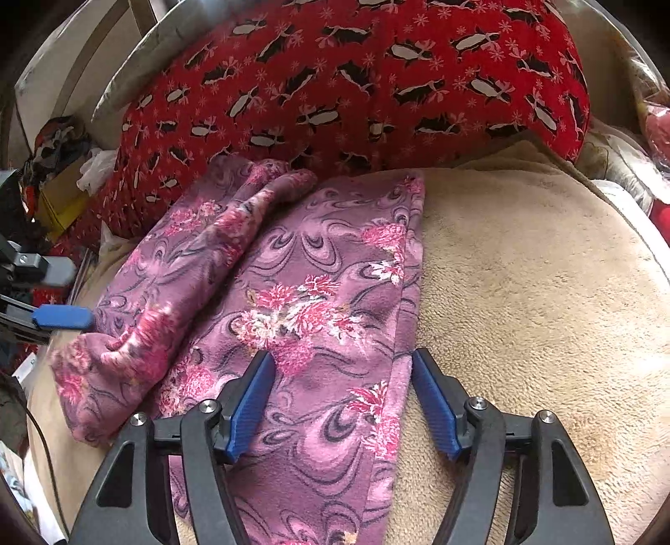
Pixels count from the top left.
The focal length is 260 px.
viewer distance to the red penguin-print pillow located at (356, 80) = 8.8 inches
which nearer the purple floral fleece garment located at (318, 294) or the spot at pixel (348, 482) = the spot at pixel (348, 482)
